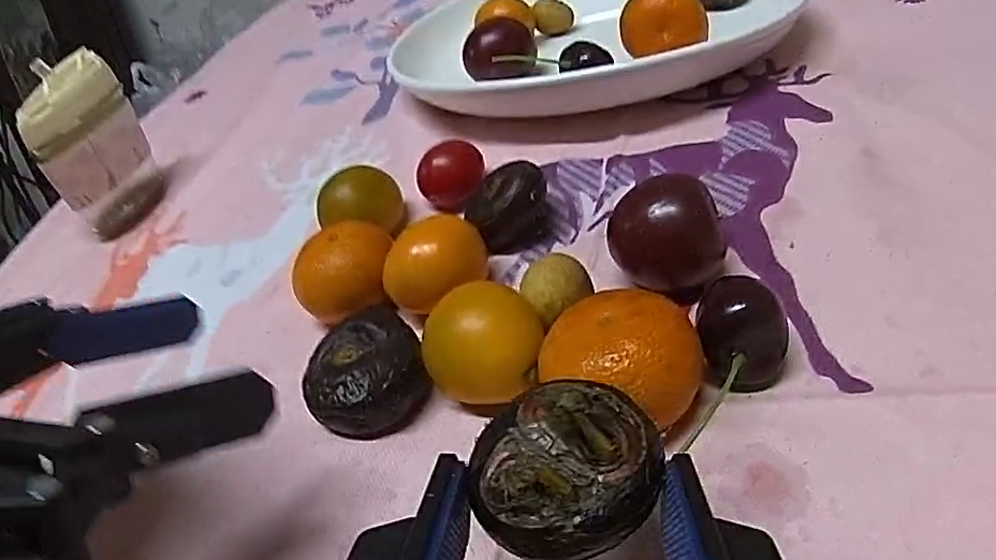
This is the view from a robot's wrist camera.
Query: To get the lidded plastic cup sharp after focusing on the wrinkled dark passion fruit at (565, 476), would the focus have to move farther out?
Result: yes
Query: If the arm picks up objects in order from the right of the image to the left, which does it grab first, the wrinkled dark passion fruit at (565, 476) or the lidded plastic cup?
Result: the wrinkled dark passion fruit
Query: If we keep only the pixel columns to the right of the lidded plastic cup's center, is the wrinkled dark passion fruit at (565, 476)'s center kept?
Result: yes
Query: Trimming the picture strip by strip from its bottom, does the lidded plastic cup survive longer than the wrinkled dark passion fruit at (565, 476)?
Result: yes
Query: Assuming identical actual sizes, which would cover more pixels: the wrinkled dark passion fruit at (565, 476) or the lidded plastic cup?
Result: the wrinkled dark passion fruit
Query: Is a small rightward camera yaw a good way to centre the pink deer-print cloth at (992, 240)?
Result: yes
